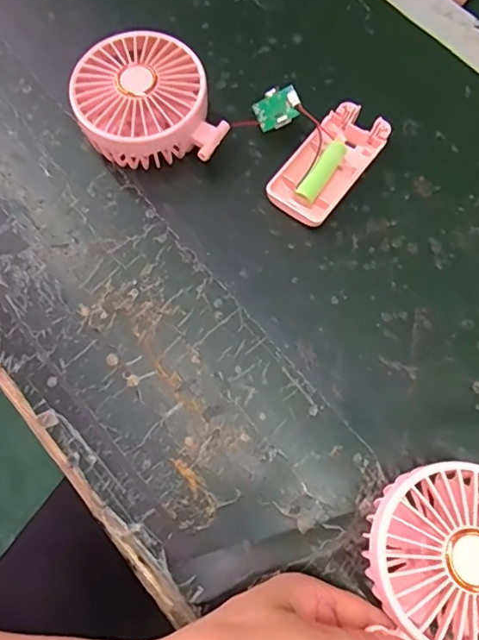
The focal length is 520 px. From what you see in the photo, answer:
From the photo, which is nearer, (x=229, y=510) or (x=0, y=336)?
(x=229, y=510)

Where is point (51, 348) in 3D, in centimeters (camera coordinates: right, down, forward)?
(-11.8, 1.8, 32.4)

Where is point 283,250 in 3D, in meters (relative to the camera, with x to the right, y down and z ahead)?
(0.029, -0.046, 0.343)

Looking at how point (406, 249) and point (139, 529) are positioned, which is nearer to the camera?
point (139, 529)

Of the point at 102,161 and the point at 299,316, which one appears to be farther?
the point at 102,161

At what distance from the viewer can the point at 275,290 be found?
336 millimetres

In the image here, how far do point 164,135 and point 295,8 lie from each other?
0.18m

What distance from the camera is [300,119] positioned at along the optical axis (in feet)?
1.17

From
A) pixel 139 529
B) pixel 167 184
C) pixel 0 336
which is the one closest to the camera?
pixel 139 529

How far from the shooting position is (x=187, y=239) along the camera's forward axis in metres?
0.35

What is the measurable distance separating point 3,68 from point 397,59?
298 millimetres

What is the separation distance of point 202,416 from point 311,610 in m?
0.12

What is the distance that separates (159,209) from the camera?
35.6 centimetres

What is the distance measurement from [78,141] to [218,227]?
0.401 ft

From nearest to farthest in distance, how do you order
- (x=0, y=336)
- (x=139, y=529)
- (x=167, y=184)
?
(x=139, y=529) → (x=0, y=336) → (x=167, y=184)

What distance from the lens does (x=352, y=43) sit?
398 millimetres

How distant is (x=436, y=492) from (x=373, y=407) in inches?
2.68

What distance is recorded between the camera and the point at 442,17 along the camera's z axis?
15.93 inches

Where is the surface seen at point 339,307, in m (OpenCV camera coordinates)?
(0.065, -0.008, 0.334)

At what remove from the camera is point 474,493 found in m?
0.26

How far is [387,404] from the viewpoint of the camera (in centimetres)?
31.3

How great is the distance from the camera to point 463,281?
0.34 meters

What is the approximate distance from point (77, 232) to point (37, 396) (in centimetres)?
11.2
